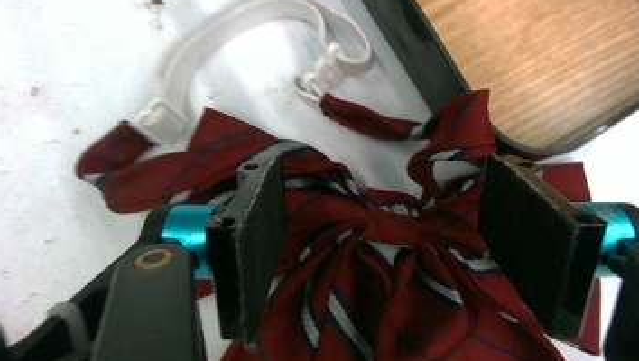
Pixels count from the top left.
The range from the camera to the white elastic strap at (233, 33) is 136 mm.
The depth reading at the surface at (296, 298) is 115 mm.
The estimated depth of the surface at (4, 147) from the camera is 132 mm.
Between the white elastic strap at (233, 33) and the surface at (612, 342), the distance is 132 mm.
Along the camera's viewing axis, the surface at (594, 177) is 127 mm out.
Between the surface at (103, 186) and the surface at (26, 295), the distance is 42 mm.
